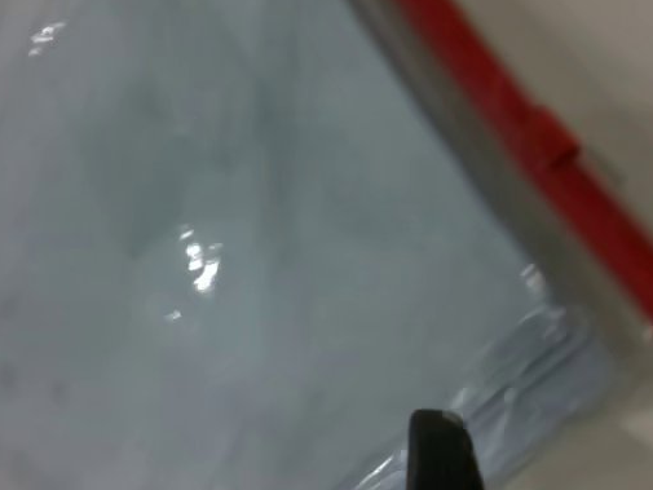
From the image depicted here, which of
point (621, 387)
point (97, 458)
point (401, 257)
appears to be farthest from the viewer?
point (97, 458)

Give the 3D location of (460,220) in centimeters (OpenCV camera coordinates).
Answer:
(3.2, -0.6, 18.9)

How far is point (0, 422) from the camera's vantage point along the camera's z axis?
0.255m

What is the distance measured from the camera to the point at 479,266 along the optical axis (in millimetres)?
184

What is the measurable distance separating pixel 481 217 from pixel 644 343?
0.146 feet

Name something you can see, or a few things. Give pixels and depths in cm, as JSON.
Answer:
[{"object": "zipper", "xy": [492, 82], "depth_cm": 17.2}]

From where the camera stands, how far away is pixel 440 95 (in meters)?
0.197

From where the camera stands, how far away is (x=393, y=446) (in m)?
0.187

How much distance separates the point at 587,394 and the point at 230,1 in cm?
14.9

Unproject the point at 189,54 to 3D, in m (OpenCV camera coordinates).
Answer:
(-0.042, -0.058, 0.240)

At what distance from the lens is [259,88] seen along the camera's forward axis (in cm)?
22.4

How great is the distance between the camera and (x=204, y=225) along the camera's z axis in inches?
8.91

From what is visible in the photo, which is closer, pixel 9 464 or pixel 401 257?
pixel 401 257

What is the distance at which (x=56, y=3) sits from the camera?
27.6 centimetres

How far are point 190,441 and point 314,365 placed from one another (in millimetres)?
44

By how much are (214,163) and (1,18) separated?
0.402ft

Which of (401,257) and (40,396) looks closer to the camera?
(401,257)

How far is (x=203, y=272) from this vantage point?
0.224 metres
